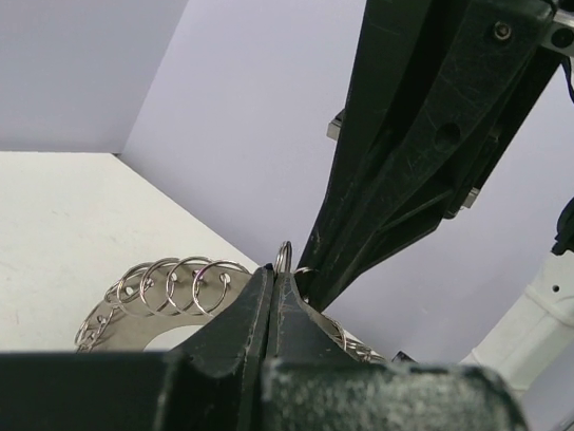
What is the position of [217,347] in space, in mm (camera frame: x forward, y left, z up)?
(80, 13, -26)

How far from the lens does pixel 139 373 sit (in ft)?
0.11

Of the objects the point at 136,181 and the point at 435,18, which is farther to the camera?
the point at 136,181

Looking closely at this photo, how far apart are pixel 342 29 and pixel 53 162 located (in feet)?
1.85

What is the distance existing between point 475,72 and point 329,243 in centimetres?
7.6

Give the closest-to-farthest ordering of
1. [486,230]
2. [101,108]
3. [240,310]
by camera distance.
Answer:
1. [240,310]
2. [486,230]
3. [101,108]

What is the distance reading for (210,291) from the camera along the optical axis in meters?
0.16

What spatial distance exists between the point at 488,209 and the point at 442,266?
0.12 m

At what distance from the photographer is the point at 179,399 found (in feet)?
0.13

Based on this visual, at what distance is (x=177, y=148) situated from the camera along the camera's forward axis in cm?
89.7

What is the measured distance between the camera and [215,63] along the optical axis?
2.766 feet

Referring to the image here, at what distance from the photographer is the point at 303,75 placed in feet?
2.58

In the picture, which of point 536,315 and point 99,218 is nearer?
point 536,315

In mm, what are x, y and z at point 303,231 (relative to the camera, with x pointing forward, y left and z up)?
(822, -32, -33)

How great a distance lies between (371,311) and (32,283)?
569 mm

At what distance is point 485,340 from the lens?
1.441 feet

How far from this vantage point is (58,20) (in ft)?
2.09

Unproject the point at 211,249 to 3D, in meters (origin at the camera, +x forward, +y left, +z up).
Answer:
(0.762, 0.138, -0.063)

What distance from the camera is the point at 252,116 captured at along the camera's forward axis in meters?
0.83

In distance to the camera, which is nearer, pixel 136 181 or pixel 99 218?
pixel 99 218

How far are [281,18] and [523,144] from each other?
1.586 ft

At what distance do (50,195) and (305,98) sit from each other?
467 millimetres

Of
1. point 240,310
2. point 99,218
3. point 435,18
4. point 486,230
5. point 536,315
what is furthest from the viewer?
point 486,230
